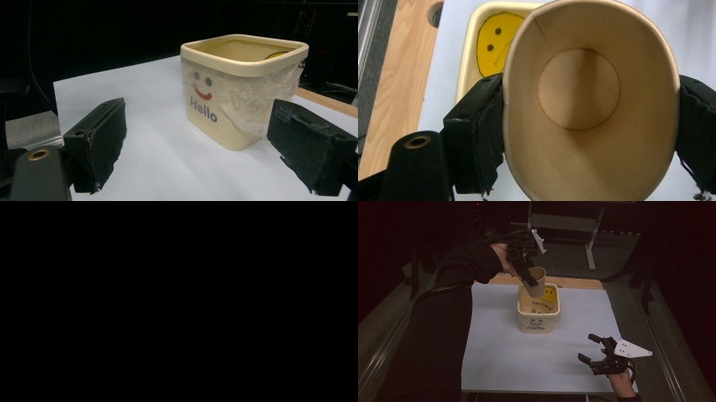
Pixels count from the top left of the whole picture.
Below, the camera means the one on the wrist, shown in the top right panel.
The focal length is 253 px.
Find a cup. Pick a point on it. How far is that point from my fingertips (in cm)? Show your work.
Where the fingertips would meet: pixel (586, 96), depth ≈ 11.2 cm
Cup: pixel (587, 100), depth ≈ 16.0 cm
Ahead = object depth - fingertip depth = 16.0 - 11.2 = 4.8 cm
Right of the fingertips ≈ 0.5 cm
Down from the fingertips ≈ 0.5 cm
Total distance = √(ahead² + right² + down²) = √(4.8² + 0.5² + 0.5²) = 4.9 cm
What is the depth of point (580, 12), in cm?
9.6
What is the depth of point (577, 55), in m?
0.156
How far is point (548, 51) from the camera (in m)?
0.139
